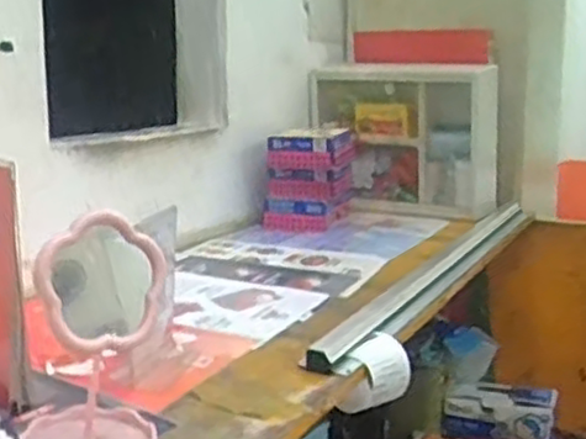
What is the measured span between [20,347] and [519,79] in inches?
45.42

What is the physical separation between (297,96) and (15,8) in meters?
0.723

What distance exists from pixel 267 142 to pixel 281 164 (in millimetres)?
52

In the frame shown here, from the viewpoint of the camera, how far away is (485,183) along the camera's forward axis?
1582mm

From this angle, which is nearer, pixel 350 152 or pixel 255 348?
pixel 255 348

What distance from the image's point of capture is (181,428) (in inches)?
27.71

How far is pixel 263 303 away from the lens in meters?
1.036

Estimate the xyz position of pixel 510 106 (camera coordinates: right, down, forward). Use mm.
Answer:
(411, -214, 1584)

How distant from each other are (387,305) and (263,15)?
63.2cm

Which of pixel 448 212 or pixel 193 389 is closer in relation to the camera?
pixel 193 389

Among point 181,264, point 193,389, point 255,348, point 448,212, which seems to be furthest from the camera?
point 448,212

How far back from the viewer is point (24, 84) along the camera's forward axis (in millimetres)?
1002

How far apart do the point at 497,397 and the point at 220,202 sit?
69.6 cm

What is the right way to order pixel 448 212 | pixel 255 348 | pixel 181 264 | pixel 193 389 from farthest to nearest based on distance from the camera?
1. pixel 448 212
2. pixel 181 264
3. pixel 255 348
4. pixel 193 389

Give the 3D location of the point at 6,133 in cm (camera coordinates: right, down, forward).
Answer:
(-32.8, -9.8, 97.8)

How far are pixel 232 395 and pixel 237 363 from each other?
7.7 cm

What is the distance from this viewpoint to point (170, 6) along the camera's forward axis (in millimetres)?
1428

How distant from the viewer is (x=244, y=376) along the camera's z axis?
819mm

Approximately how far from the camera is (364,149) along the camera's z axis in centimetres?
163.8

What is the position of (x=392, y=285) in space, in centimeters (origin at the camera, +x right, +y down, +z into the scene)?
(13.0, 8.6, 109.5)

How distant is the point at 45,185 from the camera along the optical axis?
103.9cm

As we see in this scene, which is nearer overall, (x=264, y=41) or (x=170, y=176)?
(x=170, y=176)

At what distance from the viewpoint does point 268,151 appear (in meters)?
1.461
